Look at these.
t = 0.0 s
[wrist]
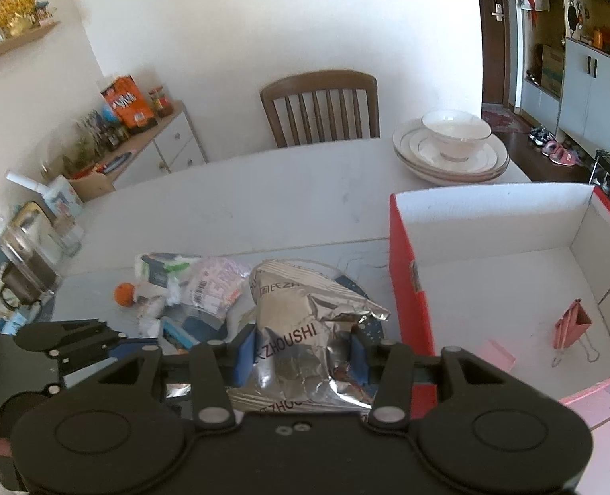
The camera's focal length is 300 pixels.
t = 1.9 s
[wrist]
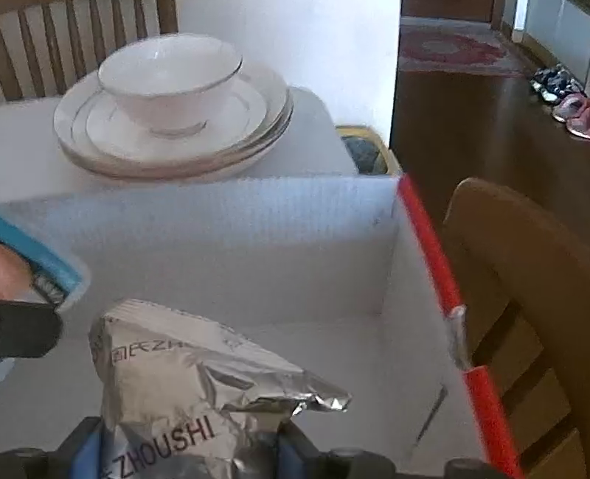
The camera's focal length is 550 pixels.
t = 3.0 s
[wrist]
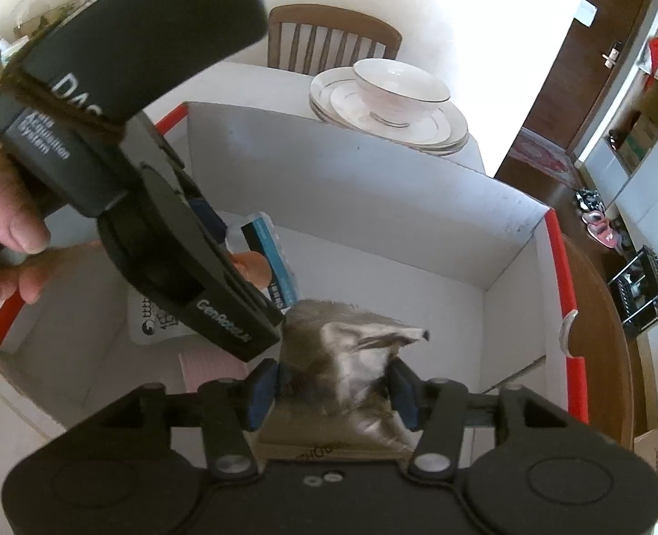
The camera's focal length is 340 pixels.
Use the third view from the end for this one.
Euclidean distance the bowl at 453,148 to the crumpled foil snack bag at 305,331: 39 cm.
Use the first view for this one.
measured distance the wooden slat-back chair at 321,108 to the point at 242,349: 116 cm.
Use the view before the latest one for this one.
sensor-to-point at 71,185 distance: 44 cm.
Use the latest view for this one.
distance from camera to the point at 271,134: 22 cm.
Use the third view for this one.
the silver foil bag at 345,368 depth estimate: 12 cm.
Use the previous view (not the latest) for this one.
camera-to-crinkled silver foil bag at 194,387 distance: 13 cm.
